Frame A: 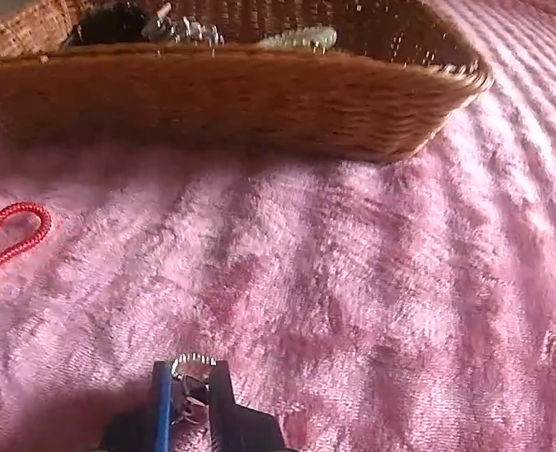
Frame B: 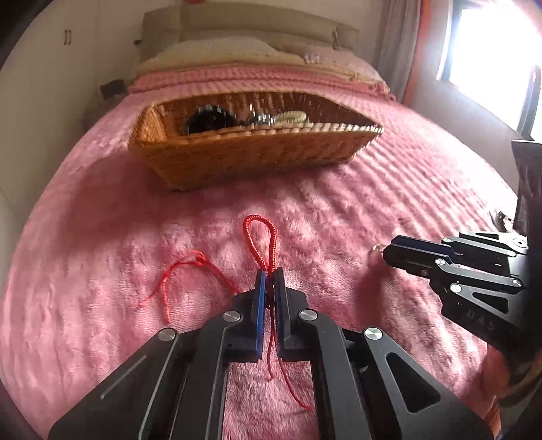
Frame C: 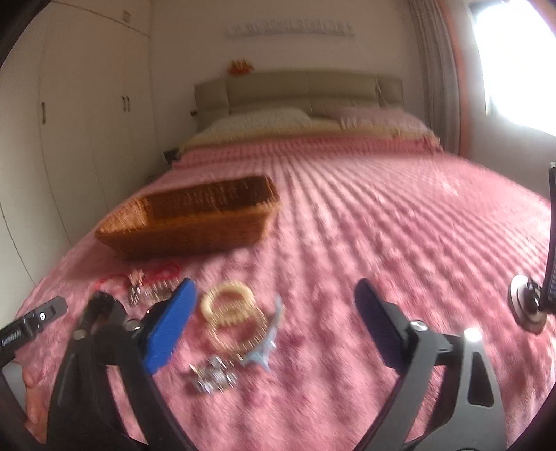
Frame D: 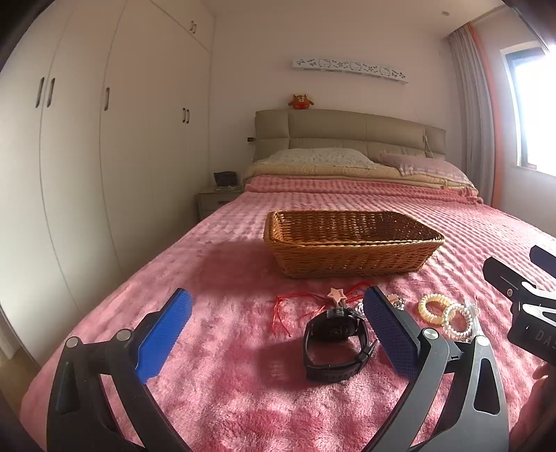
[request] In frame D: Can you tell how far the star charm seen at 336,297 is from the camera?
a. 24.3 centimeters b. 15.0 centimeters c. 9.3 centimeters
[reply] a
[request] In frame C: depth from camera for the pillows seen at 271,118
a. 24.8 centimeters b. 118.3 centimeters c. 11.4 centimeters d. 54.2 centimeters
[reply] b
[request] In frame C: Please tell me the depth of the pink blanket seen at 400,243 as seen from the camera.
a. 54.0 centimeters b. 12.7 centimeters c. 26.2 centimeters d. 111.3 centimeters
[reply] c
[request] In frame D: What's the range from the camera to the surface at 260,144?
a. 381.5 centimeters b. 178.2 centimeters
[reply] b
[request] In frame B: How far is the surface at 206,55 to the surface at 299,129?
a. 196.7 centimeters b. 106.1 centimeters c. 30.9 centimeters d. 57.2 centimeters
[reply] b
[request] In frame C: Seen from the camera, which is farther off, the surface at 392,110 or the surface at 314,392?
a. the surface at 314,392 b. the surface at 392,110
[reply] b
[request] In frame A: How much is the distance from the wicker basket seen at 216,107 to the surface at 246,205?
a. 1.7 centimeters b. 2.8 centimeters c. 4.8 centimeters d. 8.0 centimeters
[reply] c
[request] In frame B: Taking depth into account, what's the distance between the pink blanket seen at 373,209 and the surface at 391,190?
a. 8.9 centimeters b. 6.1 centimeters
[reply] b
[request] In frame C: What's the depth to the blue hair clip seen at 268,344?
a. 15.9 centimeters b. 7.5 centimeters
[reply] a
